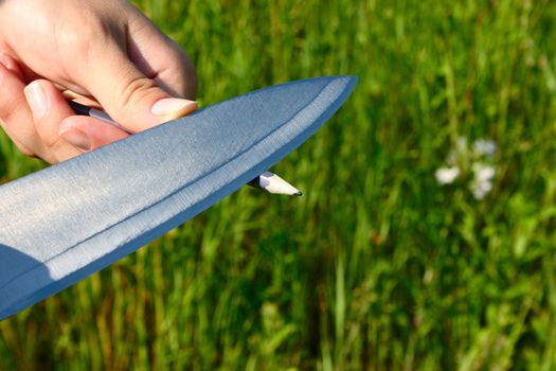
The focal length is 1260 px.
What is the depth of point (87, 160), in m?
0.569
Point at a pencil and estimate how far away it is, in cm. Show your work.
Position in the image: (256, 182)
Edge pixels: (68, 102), (299, 195)
Apparent span = sqrt((299 - 68)^2 + (195 - 102)^2) = 249 px
Real span: about 11.5 cm
Distance = focal length * real span / apparent span = 1260 * 11.5 / 249 = 58.2 cm
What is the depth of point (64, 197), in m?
0.559
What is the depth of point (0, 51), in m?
0.785
